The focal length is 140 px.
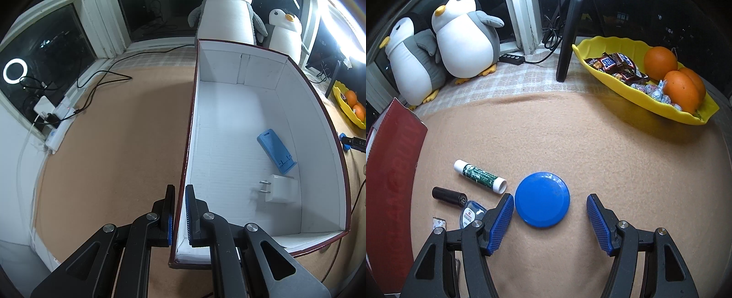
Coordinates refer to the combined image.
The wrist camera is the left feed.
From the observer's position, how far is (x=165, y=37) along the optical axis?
402mm

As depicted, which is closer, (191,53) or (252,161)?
(252,161)

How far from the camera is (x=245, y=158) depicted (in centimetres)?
19.6

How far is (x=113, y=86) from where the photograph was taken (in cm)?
32.3

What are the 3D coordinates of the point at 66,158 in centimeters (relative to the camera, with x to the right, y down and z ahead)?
(-25.0, 1.4, 23.6)

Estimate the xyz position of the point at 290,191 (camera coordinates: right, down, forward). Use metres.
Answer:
(0.150, 0.052, 0.144)

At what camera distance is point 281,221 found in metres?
0.146

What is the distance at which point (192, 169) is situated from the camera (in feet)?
0.651

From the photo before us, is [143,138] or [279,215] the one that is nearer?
[279,215]

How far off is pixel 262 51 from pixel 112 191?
36.2 centimetres

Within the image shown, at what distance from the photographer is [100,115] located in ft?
0.904

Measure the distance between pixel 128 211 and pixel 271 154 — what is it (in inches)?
9.15

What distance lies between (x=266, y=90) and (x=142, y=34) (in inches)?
19.62

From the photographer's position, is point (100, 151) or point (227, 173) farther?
point (100, 151)

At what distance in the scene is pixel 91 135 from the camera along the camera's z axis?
9.95 inches

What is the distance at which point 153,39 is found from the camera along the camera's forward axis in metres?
0.410

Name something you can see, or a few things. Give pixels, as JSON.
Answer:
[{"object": "box", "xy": [316, 96]}]

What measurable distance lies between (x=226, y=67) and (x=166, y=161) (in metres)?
0.221
